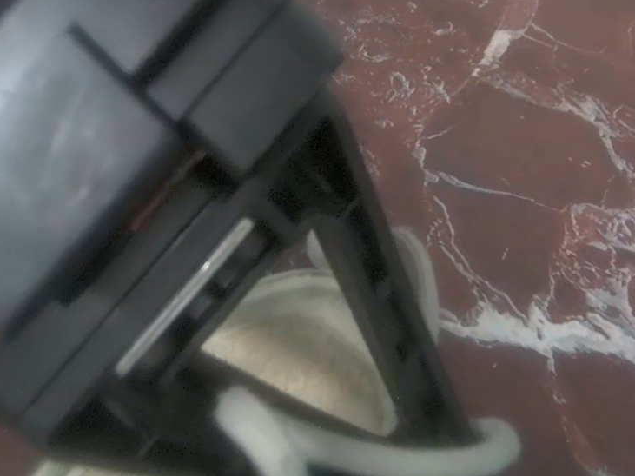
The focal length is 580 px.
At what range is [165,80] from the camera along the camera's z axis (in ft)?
0.19

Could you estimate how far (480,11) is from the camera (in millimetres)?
356

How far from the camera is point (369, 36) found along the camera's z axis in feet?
1.09

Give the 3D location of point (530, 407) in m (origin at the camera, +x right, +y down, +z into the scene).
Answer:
(0.082, 0.060, 0.245)

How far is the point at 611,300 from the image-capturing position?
0.27 meters

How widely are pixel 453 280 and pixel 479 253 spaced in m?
0.02

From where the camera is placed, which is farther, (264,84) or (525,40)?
(525,40)

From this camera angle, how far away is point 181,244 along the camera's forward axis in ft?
0.27

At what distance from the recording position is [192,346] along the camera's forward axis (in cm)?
9.4

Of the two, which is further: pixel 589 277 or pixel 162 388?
pixel 589 277

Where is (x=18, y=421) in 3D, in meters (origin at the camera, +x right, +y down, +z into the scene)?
(-0.042, 0.023, 0.082)

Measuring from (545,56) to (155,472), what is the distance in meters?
0.32

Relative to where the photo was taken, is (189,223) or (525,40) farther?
(525,40)

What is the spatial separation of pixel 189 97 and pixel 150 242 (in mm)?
28

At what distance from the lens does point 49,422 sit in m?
0.08

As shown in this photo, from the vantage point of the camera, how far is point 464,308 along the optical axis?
0.855 ft

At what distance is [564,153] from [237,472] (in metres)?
0.26

